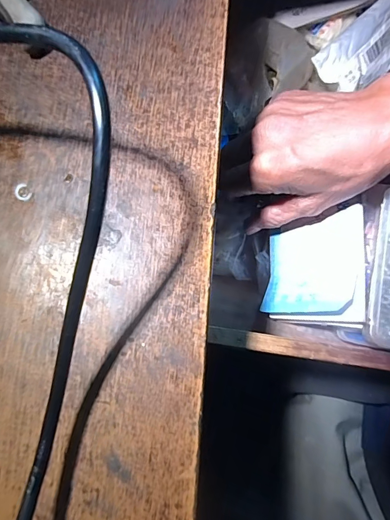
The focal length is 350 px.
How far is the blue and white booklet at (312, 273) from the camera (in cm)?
27.9
